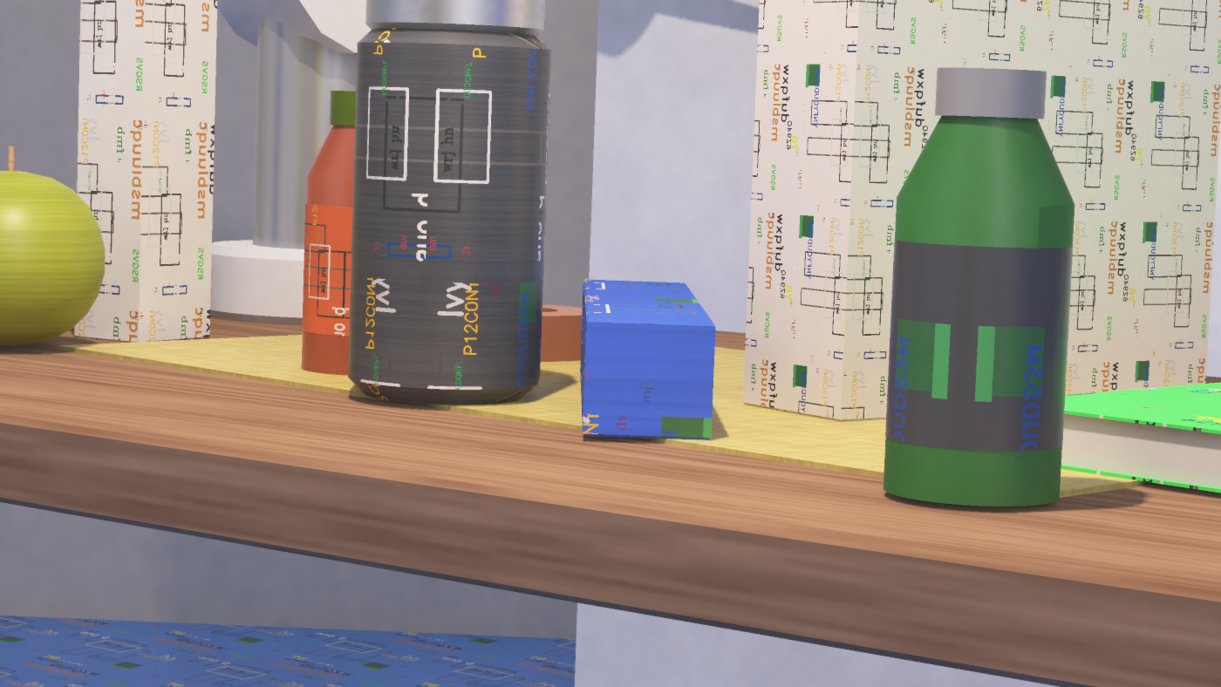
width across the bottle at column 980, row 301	48 millimeters
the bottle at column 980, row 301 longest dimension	118 millimeters
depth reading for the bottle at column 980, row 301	681 millimeters
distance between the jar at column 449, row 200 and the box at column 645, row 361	107 millimeters
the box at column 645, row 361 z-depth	804 millimeters
